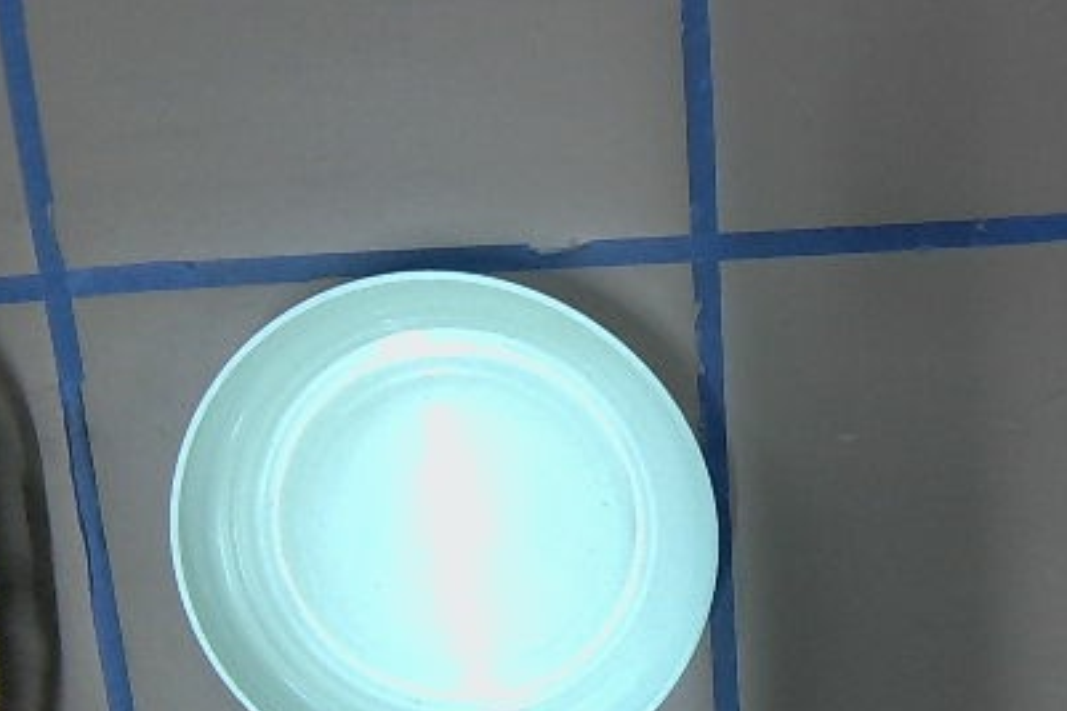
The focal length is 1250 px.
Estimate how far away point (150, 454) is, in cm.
46.9
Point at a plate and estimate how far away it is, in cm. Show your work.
Pixel: (443, 523)
Endpoints: (180, 462), (708, 600)
Apparent size = sqrt((708 - 180)^2 + (600 - 462)^2) = 546 px
Actual size: about 19.7 cm
Depth = focal length * actual size / apparent size = 1250 * 19.7 / 546 = 45.1 cm
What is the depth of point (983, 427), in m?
0.469
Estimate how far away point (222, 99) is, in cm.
44.2
